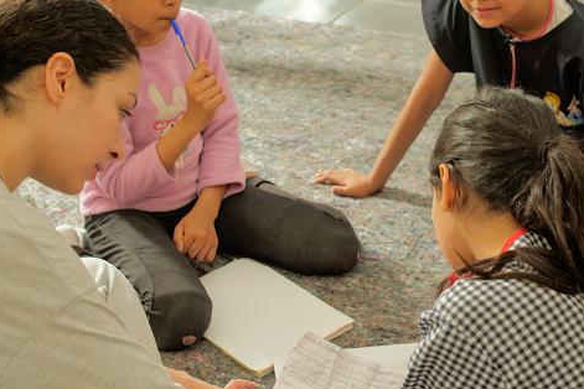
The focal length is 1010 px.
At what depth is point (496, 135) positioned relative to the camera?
40.3 inches

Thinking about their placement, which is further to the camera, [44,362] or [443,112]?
[443,112]

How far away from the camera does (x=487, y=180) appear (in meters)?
1.02

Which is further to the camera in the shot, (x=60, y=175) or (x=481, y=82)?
(x=481, y=82)

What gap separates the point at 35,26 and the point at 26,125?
10cm

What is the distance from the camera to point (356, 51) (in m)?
2.61

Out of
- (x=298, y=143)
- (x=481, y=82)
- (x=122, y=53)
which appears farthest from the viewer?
(x=298, y=143)

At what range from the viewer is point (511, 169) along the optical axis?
1.01 metres

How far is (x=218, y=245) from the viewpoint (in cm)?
179

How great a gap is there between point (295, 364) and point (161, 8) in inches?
22.8

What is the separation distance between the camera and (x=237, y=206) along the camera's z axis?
1.75 m

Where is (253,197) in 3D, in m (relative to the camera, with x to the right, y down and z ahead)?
(-0.07, 0.01, 1.76)

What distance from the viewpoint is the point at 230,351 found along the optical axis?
59.9 inches

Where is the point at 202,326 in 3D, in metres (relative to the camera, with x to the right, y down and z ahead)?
(-0.14, 0.20, 1.54)

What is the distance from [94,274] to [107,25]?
377 millimetres

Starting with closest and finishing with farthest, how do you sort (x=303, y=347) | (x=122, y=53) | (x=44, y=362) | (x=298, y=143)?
1. (x=44, y=362)
2. (x=122, y=53)
3. (x=303, y=347)
4. (x=298, y=143)

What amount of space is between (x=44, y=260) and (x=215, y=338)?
26.8 inches

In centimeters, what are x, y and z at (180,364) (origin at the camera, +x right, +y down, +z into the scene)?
(-17, 25, 151)

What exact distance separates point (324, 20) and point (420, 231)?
3.85 ft

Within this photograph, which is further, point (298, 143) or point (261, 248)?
point (298, 143)

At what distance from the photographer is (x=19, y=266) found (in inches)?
34.9

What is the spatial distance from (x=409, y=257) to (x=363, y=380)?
0.40m

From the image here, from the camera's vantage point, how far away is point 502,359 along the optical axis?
0.93m
